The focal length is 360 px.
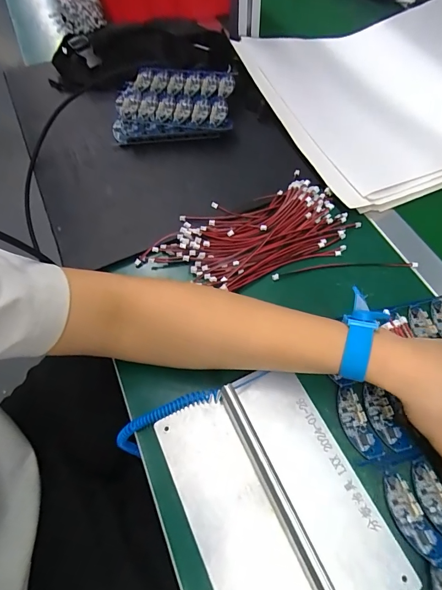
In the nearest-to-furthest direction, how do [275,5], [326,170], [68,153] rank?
[326,170]
[68,153]
[275,5]

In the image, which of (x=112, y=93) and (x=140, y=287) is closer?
(x=140, y=287)

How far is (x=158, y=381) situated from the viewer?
36.2 cm

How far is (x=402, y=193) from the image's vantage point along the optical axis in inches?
18.34

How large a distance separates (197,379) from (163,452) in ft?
0.230

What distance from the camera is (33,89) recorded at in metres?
0.645

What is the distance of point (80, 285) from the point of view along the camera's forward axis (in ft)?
1.092

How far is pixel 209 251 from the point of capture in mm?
429

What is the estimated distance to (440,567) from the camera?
0.886ft

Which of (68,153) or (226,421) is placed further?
(68,153)

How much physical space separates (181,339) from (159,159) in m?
0.323

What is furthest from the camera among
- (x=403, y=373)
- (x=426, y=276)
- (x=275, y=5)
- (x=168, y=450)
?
(x=275, y=5)

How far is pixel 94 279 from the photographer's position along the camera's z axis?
33.4 cm

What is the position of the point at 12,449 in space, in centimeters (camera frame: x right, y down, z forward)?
(-18.9, 14.1, 34.2)

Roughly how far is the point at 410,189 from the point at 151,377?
1.330ft

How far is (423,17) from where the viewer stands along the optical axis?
0.686 metres

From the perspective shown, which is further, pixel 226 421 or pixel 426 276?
pixel 426 276

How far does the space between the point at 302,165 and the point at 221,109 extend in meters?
0.152

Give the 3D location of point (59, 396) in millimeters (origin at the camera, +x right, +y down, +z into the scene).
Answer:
(-213, 134, 492)

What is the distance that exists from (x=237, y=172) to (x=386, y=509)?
0.436m

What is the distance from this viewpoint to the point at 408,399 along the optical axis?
10.55 inches

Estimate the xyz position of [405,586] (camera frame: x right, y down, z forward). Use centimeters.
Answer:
(13.7, 21.6, 26.9)

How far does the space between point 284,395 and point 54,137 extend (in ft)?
1.687
